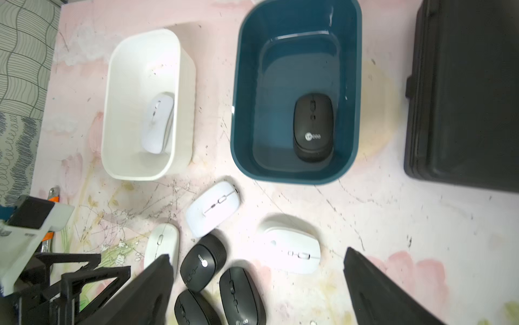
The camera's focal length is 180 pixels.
| the black mouse at (x=314, y=109) actual length (cm) | 9.7 |
| estimated depth of the black oval plastic mice at (x=195, y=312) (cm) | 30.0 |
| the black mouse at (x=314, y=109) width (cm) | 5.6 |
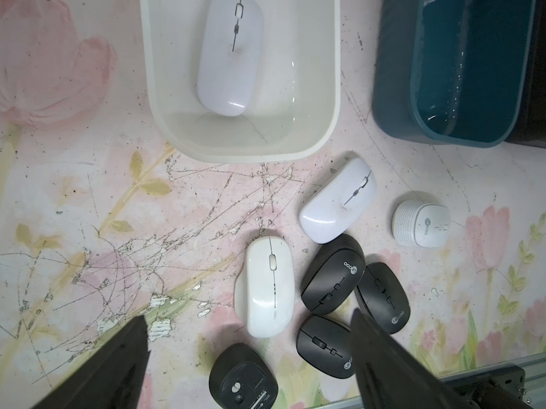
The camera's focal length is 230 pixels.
| the shiny white oval mouse at (x=333, y=209) actual length (cm) | 10.7 |
| estimated depth of the shiny white oval mouse at (x=333, y=209) (cm) | 26.5 |
| the shiny white oval mouse at (x=333, y=209) width (cm) | 5.6 |
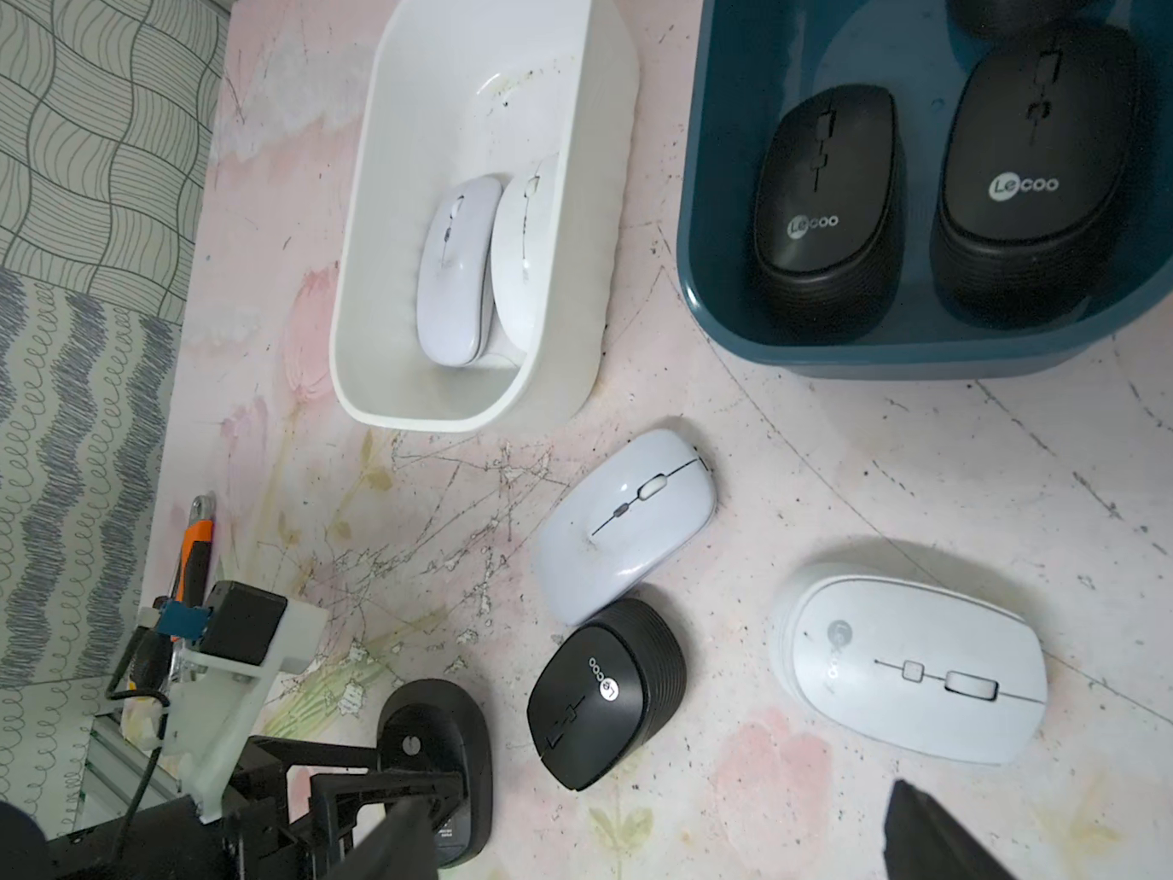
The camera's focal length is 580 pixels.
| the slim white mouse at (x=643, y=499) actual length (cm) | 10.4 |
| estimated depth of the rounder white mouse at (x=524, y=222) (cm) | 31.3 |
| the slim white mouse at (x=643, y=499) width (cm) | 5.6 |
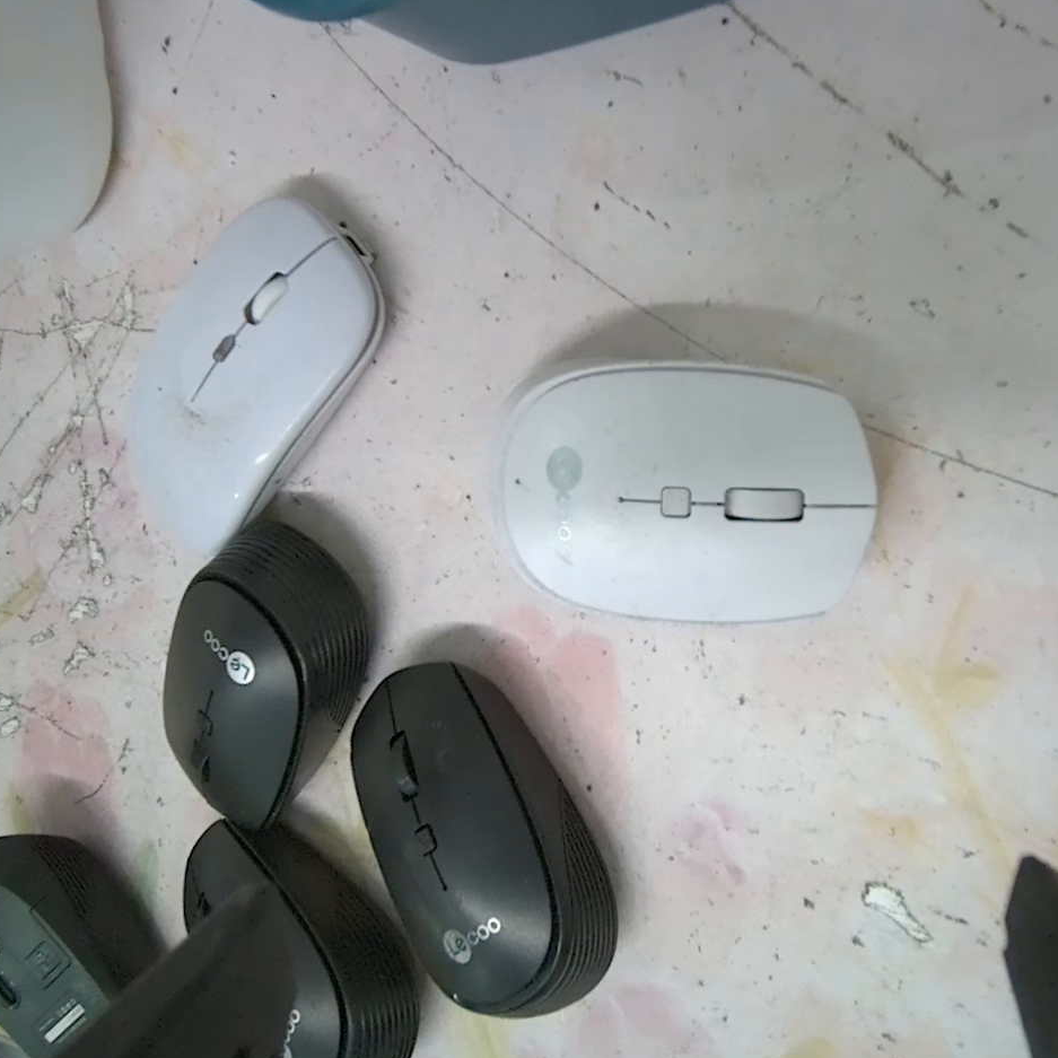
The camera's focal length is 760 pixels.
| estimated depth of the black mouse at (x=484, y=839) (cm) | 20.0 |
